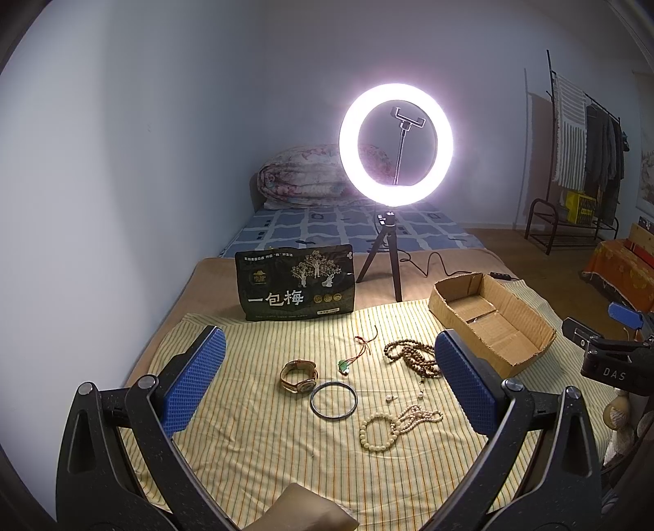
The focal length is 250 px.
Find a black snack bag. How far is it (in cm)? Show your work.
Location: (294, 282)
Opposite edges: (237, 288), (355, 279)
Apparent size = sqrt((355 - 237)**2 + (288 - 279)**2) = 118 px
Real size ~ 23.5 cm
Depth = focal length * real size / apparent size = 250 * 23.5 / 118 = 49.8 cm
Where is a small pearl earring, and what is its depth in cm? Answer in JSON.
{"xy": [391, 397], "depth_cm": 33.3}
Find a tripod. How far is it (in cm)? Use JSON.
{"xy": [391, 238], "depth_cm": 55.0}
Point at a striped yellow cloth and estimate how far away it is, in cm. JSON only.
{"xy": [254, 440], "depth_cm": 27.1}
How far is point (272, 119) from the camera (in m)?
1.475
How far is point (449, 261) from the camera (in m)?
0.721
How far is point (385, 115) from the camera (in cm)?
150.4
